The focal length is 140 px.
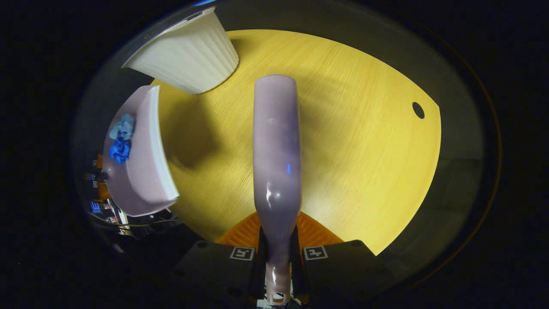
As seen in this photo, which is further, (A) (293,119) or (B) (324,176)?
(B) (324,176)

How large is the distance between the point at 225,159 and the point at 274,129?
0.09 m

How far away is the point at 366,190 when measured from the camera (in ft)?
0.43

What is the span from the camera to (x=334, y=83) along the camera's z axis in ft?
0.45

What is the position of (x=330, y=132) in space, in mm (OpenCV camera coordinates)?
(59, -31, 137)

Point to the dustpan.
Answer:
(141, 163)

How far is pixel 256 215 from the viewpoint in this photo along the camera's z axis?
117 millimetres

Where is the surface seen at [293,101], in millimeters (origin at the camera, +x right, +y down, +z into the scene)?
(13, -45, 89)

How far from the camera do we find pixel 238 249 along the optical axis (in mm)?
63

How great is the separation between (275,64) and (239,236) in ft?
0.71

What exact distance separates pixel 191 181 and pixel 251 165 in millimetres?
91

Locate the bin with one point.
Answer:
(188,56)

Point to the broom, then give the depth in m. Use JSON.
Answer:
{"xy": [276, 150], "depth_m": 0.085}

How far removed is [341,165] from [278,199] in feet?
0.29

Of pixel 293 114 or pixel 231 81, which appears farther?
pixel 231 81

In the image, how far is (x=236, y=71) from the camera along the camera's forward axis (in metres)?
0.15

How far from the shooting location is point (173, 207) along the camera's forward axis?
0.16m

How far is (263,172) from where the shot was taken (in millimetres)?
86

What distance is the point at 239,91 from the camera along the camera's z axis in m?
0.15
